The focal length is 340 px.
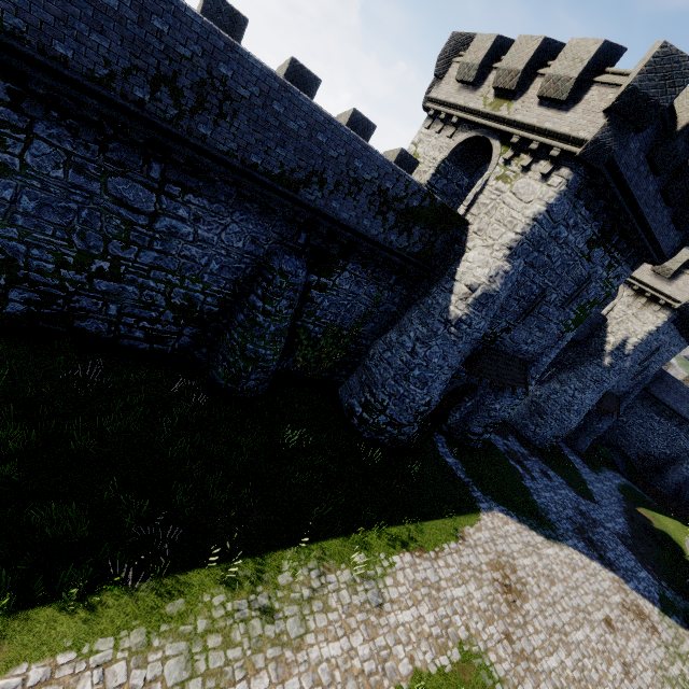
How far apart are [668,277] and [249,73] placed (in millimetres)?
29772

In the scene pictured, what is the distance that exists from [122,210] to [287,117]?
5.54 m

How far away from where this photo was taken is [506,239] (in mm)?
13508

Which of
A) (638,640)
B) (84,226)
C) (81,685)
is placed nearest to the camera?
(81,685)

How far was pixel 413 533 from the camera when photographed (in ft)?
42.8

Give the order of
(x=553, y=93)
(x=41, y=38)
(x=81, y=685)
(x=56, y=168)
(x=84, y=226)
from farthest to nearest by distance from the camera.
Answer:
1. (x=553, y=93)
2. (x=84, y=226)
3. (x=56, y=168)
4. (x=41, y=38)
5. (x=81, y=685)

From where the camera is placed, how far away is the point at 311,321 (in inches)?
619

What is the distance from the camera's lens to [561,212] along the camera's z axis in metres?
12.9

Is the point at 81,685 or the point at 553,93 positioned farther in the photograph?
the point at 553,93

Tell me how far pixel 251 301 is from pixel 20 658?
1014cm

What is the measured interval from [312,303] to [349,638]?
11.4m

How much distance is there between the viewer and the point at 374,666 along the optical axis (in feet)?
28.7

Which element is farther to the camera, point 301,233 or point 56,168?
point 301,233

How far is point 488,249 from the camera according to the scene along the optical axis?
1394cm

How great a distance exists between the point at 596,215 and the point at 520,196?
3.30m

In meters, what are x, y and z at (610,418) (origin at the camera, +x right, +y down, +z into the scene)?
(25.33, 7.01, 32.75)

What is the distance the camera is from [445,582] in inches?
472

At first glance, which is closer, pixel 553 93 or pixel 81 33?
pixel 81 33

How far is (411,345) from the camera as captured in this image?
15.1 meters

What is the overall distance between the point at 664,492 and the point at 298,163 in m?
48.3

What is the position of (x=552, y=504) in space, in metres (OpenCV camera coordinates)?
(13.23, 10.15, 21.88)

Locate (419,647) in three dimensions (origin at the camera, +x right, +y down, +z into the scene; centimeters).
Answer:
(212, 858, 975)

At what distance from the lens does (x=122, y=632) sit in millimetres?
6840
